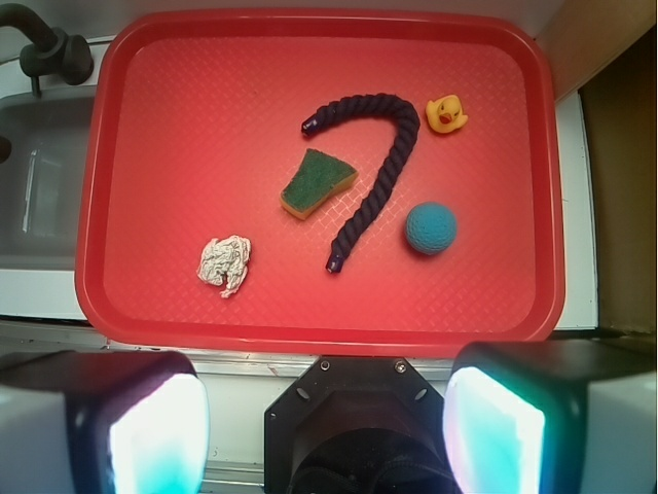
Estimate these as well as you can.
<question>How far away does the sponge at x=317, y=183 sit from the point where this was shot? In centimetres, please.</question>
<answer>The camera is 26.0 centimetres from the sponge at x=317, y=183.</answer>
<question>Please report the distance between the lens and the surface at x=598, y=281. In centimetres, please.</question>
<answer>26.7 centimetres.</answer>
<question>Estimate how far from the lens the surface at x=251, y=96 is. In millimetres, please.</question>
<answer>281 millimetres, roughly.</answer>
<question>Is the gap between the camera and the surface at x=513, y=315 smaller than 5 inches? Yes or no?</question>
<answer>no</answer>
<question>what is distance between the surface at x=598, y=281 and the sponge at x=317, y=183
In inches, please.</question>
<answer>Straight line: 9.8 inches.</answer>
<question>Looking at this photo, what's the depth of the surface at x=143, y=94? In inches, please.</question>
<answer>About 11.1 inches.</answer>
